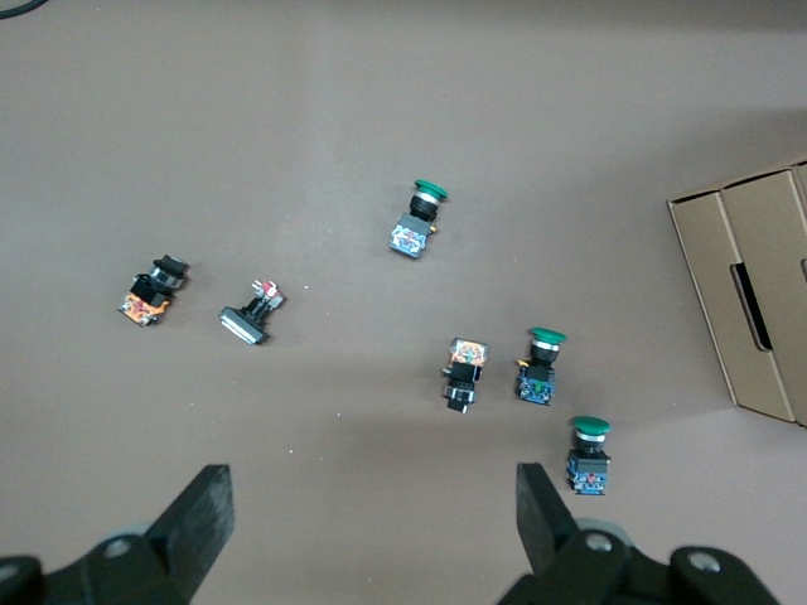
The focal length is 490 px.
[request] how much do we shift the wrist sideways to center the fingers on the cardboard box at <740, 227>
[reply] Right by 31.5 cm.
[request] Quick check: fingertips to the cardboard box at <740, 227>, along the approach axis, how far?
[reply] 28.3 cm.
